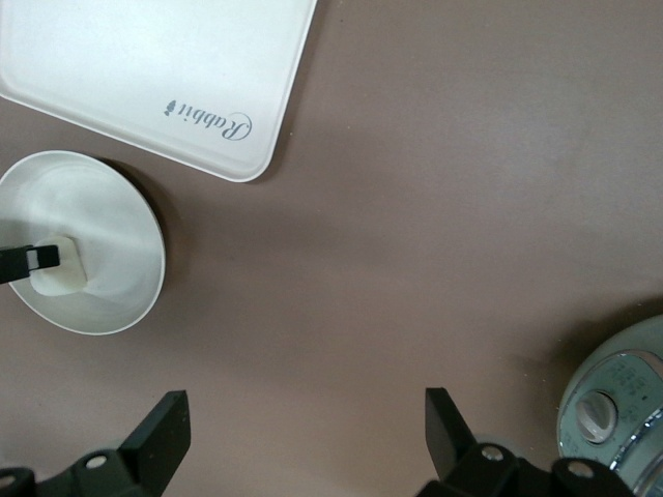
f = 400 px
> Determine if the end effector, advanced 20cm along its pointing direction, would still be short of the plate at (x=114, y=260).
yes
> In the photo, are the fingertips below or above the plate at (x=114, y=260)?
In the photo, the fingertips are below the plate at (x=114, y=260).
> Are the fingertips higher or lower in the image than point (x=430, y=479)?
The fingertips are higher in the image.
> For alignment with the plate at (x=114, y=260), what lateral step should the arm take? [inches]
8.9in to the left, more or less.
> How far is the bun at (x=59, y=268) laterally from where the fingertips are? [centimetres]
27.5cm to the left, more or less.
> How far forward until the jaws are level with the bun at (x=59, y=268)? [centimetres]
About 25.9cm.
